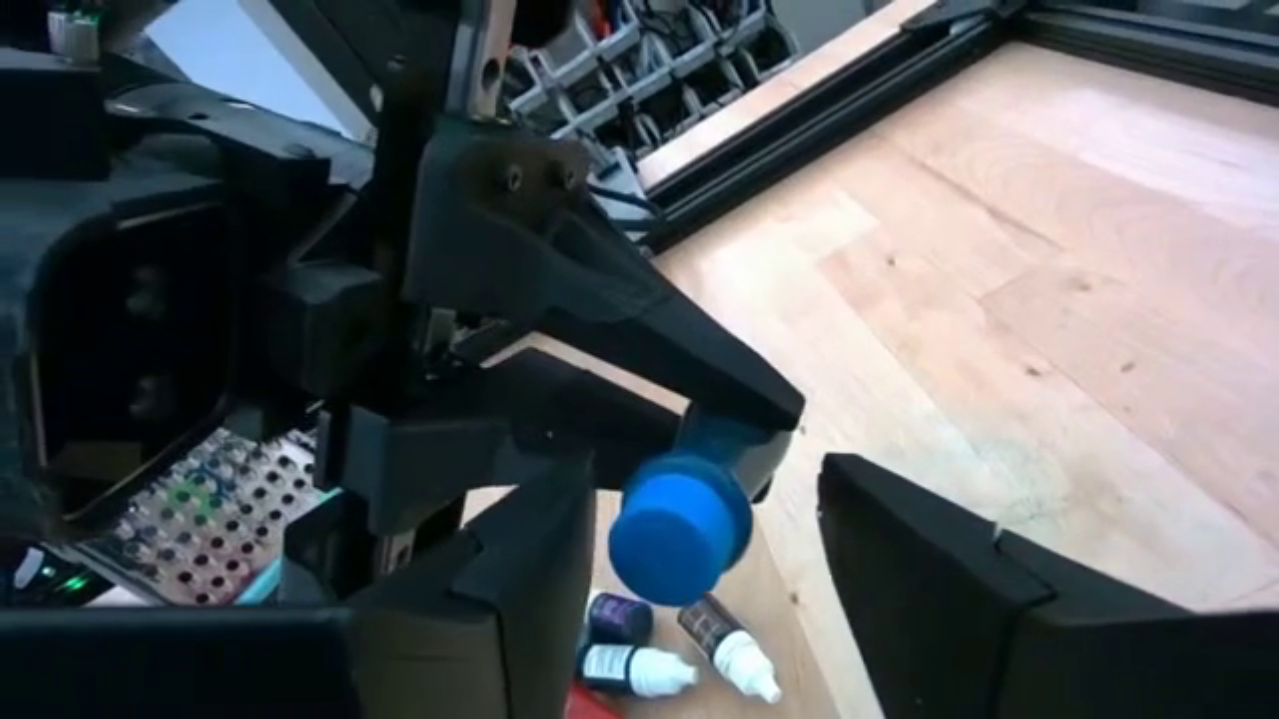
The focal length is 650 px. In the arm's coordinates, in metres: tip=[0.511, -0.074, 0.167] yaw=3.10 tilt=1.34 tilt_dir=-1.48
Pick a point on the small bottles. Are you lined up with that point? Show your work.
Small bottles: pixel (652, 676)
Where the gripper would land, going straight down: (708, 479)
Error right in the picture ≈ -0.087 m
Error up in the picture ≈ 0.053 m, ignoring height (the point only appears below the landing spot because of the viewpoint)
Picture right, in the arm's axes = (cos(yaw), sin(yaw)) = (cos(3.10), sin(3.10)) = (-0.999, 0.042)
Picture up, in the arm's axes = (-sin(yaw), cos(yaw)) = (-0.042, -0.999)
Move = error right · picture right + error up · picture up = -0.087 · (-0.999, 0.042) + 0.053 · (-0.042, -0.999) = (0.085, -0.057) m
Target = tip + move = (0.511, -0.074) + (0.085, -0.057) = (0.596, -0.131) m
Length of the move = √(0.085² + (-0.057)²) = 0.102 m
Lined up (within 0.02 m)? 0.102 ≥ 0.02, so no
